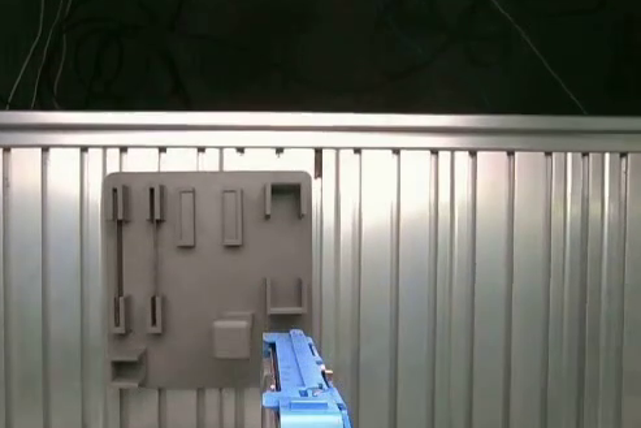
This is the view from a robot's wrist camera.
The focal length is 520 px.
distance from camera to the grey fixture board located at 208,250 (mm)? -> I'd estimate 513 mm.
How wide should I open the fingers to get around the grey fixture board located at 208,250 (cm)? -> Close to 19.9 cm.
